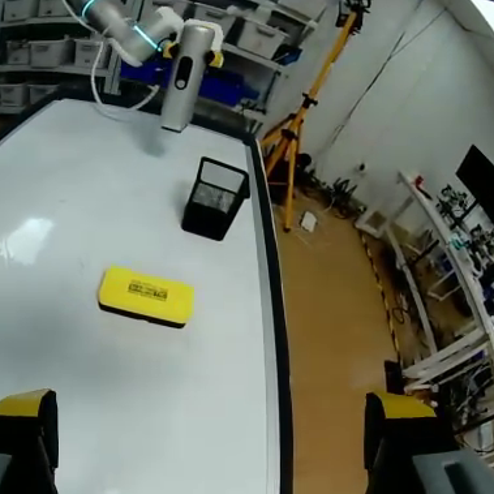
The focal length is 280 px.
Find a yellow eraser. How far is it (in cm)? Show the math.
Location: (130, 293)
Edges: (100, 285), (192, 308)
Span in the image = √((192 − 100)² + (308 − 285)²) = 95 px
Real span ≈ 11.1 cm
Distance = focal length × real span / span in the image = 280 × 11.1 / 95 = 32.7 cm
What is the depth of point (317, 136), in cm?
225.6
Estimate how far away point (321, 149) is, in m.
2.36
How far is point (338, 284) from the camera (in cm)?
176.2
